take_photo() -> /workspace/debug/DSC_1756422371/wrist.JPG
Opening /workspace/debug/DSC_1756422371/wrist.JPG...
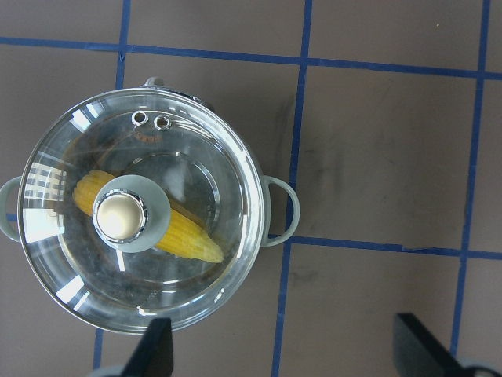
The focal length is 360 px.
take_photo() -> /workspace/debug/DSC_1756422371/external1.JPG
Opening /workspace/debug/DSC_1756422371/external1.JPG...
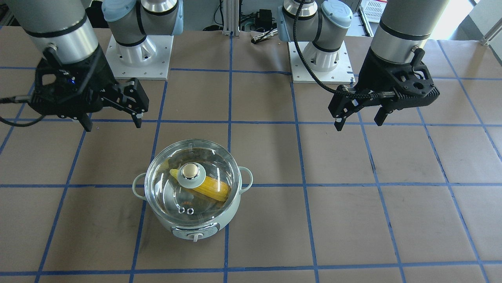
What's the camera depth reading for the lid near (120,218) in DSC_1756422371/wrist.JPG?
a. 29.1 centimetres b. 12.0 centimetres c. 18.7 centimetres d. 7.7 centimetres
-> a. 29.1 centimetres
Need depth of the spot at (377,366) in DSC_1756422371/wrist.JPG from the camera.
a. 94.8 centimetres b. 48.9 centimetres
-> b. 48.9 centimetres
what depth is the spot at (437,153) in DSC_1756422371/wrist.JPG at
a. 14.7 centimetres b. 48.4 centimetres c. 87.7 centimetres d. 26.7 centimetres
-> b. 48.4 centimetres
